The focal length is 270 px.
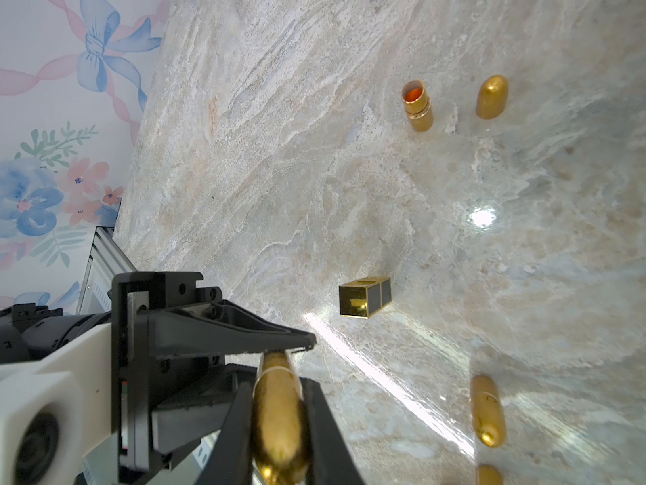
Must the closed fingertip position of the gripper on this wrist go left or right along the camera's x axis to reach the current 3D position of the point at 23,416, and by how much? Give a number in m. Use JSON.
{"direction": "left", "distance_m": 0.067}

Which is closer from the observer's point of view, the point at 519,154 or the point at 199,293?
the point at 199,293

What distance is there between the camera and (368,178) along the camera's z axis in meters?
0.287

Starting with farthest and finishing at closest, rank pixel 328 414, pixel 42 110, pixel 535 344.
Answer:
pixel 42 110 → pixel 535 344 → pixel 328 414

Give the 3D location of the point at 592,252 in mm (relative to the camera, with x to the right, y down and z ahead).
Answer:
(185, 7, 220)

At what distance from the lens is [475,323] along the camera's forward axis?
248 mm

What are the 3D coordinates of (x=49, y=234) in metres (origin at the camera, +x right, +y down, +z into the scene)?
(-0.561, -0.015, 0.478)

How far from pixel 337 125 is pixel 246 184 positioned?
0.139 metres

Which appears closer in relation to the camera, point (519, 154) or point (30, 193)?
point (519, 154)

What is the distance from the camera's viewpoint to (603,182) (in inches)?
8.59

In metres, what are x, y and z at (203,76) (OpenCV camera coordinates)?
(-0.187, -0.241, 0.399)

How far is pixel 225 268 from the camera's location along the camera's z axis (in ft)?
1.226

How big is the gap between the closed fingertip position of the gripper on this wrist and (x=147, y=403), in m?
0.073

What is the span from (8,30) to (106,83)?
0.134 metres

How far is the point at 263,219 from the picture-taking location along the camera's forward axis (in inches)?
13.57

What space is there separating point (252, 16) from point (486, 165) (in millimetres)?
339

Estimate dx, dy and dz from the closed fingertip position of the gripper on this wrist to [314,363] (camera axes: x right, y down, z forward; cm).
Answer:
(0.2, 7.8, 21.7)

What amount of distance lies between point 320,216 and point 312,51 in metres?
0.179

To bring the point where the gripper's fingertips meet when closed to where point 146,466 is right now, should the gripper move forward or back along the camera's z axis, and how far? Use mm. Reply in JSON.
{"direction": "forward", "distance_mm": 17}

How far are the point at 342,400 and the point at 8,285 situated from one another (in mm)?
679

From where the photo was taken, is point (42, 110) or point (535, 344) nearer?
point (535, 344)

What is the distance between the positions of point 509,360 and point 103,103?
695mm

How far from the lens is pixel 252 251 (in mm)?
352

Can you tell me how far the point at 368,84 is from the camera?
11.35 inches

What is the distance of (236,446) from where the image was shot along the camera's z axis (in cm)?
6.4

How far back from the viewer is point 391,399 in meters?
0.275

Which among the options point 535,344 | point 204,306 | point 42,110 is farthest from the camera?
point 42,110
